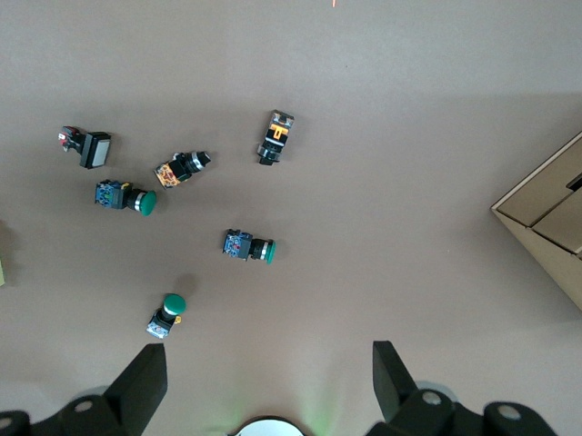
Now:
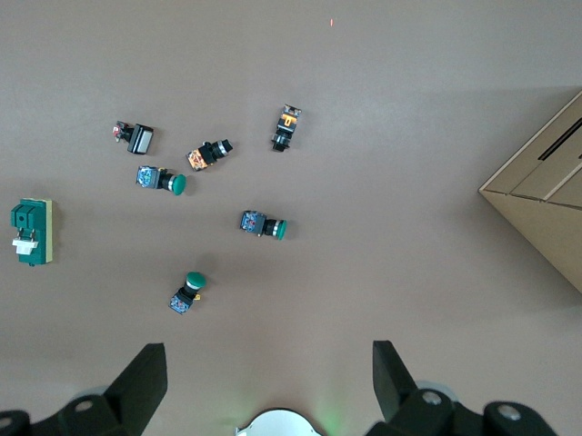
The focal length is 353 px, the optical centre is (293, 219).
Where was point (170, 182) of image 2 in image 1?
[137, 201]
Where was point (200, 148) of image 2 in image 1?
[171, 163]
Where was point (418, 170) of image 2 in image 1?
[427, 185]
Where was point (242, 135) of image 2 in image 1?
[221, 144]
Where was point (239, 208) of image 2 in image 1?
[220, 227]
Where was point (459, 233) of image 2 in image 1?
[465, 252]
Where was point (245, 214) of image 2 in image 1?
[229, 237]
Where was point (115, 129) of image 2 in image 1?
[62, 137]
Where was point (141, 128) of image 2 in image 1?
[95, 138]
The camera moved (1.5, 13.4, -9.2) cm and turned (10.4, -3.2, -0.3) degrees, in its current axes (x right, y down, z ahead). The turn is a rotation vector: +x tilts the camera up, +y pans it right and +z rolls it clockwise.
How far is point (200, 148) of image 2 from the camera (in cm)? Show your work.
Match in image 1: (171, 163)
Lens distortion: small
With the camera's turn undone = (171, 163) rotated by (-10.4, 3.2, 0.3) degrees = (194, 227)
Parallax in y = 227 - 148 = 79 px
Pixels from centre = 227 - 219 = 8 px
Depth = (focal length * move down - pixels from centre * move ahead) / parallax = (353 * 13.4 - 8 * (-9.2)) / 79 = (4730.2 - (-73.6)) / 79 = 4803.8 / 79 = 60.8 cm
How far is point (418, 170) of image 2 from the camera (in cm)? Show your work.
Match in image 1: (427, 185)
Lens distortion: small
With the camera's turn undone = (427, 185) rotated by (-10.4, 3.2, 0.3) degrees = (450, 250)
Parallax in y = 250 - 170 = 80 px
Pixels from centre = 250 - 219 = 31 px
Depth = (focal length * move down - pixels from centre * move ahead) / parallax = (353 * 13.4 - 31 * (-9.2)) / 80 = (4730.2 - (-285.2)) / 80 = 5015.4 / 80 = 62.7 cm
